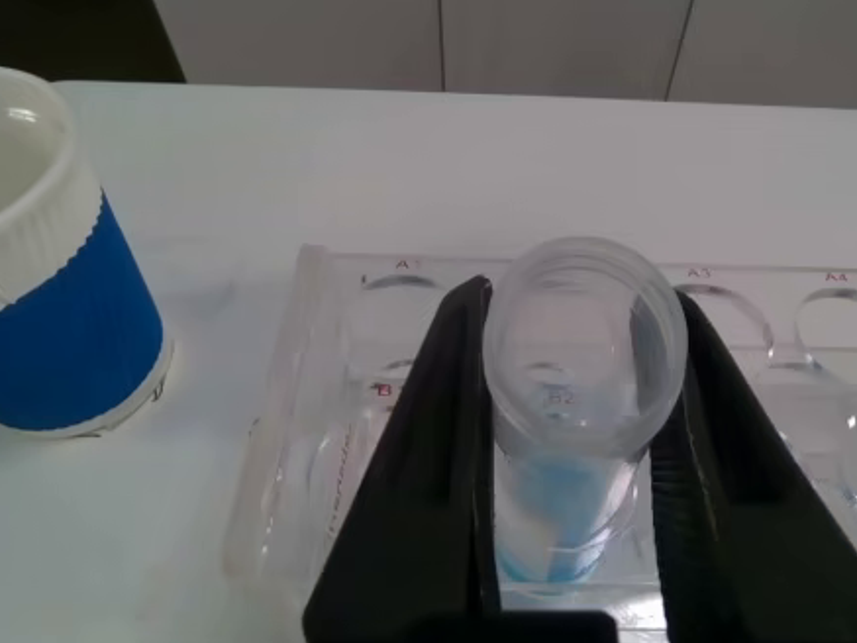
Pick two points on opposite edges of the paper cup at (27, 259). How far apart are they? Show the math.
Actual span ≈ 10.0 cm
Edges: (27, 75), (27, 430)
Apparent span = 430 - 75 = 355 px
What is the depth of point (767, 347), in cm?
22.5
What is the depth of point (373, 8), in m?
0.94
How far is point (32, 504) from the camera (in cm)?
18.7
